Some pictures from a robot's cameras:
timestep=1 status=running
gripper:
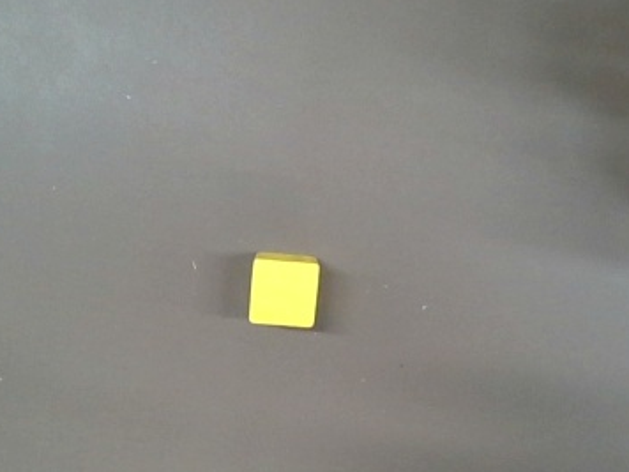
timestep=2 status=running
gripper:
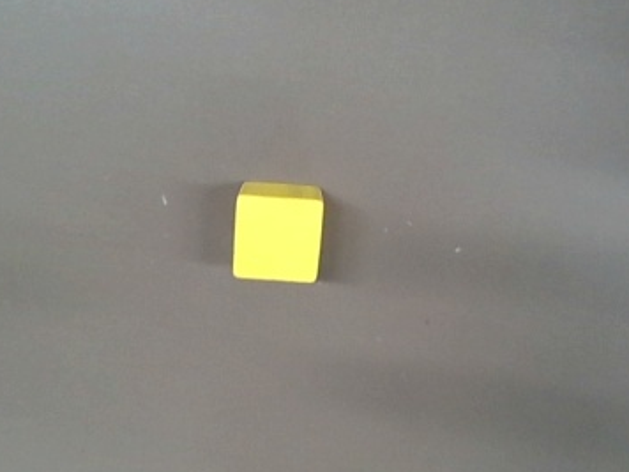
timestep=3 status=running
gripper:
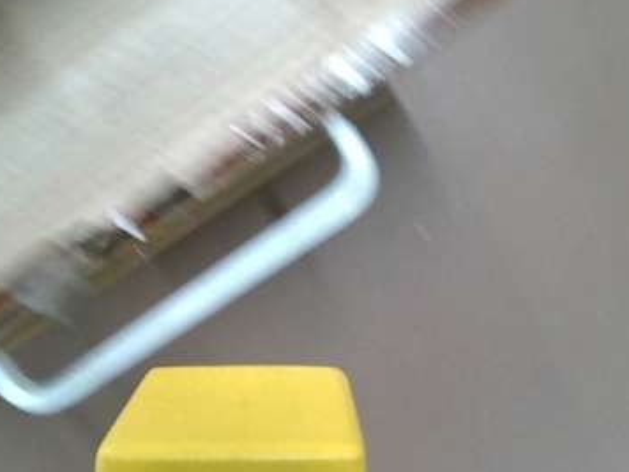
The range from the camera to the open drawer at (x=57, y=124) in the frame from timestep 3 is 28.4 cm.
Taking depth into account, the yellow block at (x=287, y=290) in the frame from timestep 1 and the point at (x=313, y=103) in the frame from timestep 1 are 15.2 cm apart.
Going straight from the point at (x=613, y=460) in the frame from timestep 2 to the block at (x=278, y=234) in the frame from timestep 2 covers 29.8 cm.
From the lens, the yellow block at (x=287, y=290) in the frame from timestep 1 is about 51.5 cm away.
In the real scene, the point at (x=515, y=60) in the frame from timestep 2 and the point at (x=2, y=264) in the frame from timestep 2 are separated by 35.3 cm, point to point.
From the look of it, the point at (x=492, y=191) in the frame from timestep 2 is 43.8 cm from the camera.
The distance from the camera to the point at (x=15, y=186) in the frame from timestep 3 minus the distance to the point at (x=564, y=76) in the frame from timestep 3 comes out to -13.4 cm.
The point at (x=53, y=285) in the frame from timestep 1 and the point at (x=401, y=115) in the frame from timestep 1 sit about 31.8 cm from each other.
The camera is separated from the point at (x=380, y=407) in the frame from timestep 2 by 47.6 cm.
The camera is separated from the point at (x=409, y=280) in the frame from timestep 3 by 41.3 cm.
